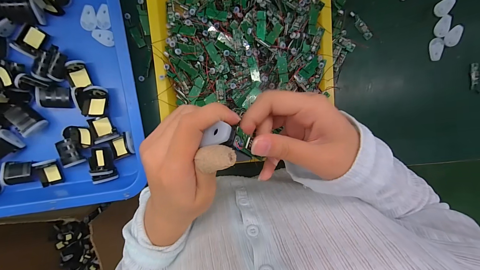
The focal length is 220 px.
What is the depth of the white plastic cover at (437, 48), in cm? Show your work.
Endpoints: (436, 37), (436, 61)
Physical span ≈ 3.9 cm
Apparent span = 61 - 37 = 24 px
Distance from the camera = focal length * physical span / apparent span = 220 * 3.9 / 24 = 35.8 cm
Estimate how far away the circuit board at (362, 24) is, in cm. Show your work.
Endpoints: (350, 11), (370, 38)
Physical span ≈ 5.3 cm
Apparent span = sqrt((370 - 350)^2 + (38 - 11)^2) = 34 px
Distance from the camera = focal length * physical span / apparent span = 220 * 5.3 / 34 = 34.3 cm
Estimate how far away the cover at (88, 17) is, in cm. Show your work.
Endpoints: (86, 4), (89, 31)
Physical span ≈ 4.0 cm
Apparent span = sqrt((89 - 86)^2 + (31 - 4)^2) = 27 px
Distance from the camera = focal length * physical span / apparent span = 220 * 4.0 / 27 = 32.6 cm
